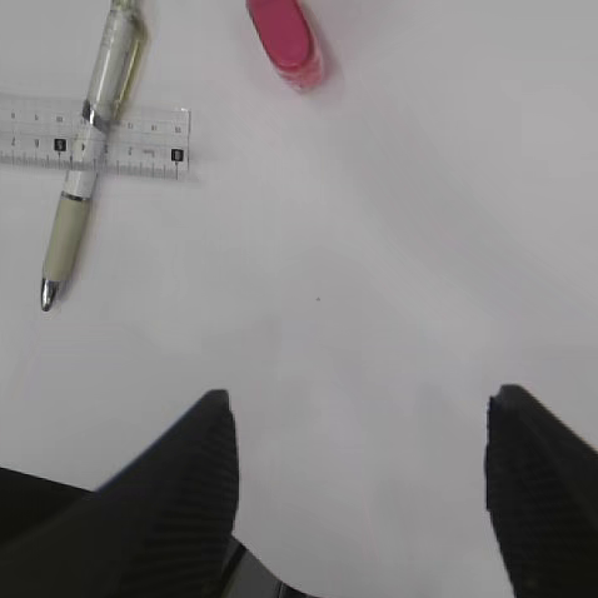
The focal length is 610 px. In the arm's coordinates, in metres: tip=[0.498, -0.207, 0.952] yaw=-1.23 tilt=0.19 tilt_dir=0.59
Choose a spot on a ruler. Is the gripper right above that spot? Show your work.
Ruler: at (9, 130)
Where the gripper would land: (367, 246)
Gap right in the image ≈ -0.152 m
Gap up in the image ≈ 0.051 m
Image right, in the arm's axes = (cos(yaw), sin(yaw)) = (cos(-1.23), sin(-1.23)) = (0.334, -0.942)
Image up, in the arm's axes = (-sin(yaw), cos(yaw)) = (0.942, 0.334)
Move = gap right × image right + gap up × image up = -0.152 × (0.334, -0.942) + 0.051 × (0.942, 0.334) = (-0.003, 0.160) m
Goal = tip + move = (0.498, -0.207) + (-0.003, 0.160) = (0.495, -0.047) m
Length of the move = √((-0.003)² + 0.160²) = 0.160 m
Lined up (within 0.02 m)? 0.160 ≥ 0.02, so no
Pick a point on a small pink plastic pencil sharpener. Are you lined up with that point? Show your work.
Small pink plastic pencil sharpener: at (290, 43)
Where the gripper would land: (367, 246)
Gap right in the image ≈ -0.029 m
Gap up in the image ≈ 0.082 m
Image right, in the arm's axes = (cos(yaw), sin(yaw)) = (cos(-1.23), sin(-1.23)) = (0.334, -0.942)
Image up, in the arm's axes = (-sin(yaw), cos(yaw)) = (0.942, 0.334)
Move = gap right × image right + gap up × image up = -0.029 × (0.334, -0.942) + 0.082 × (0.942, 0.334) = (0.068, 0.055) m
Goal = tip + move = (0.498, -0.207) + (0.068, 0.055) = (0.566, -0.152) m
Length of the move = √(0.068² + 0.055²) = 0.087 m
Lined up (within 0.02 m)? 0.087 ≥ 0.02, so no
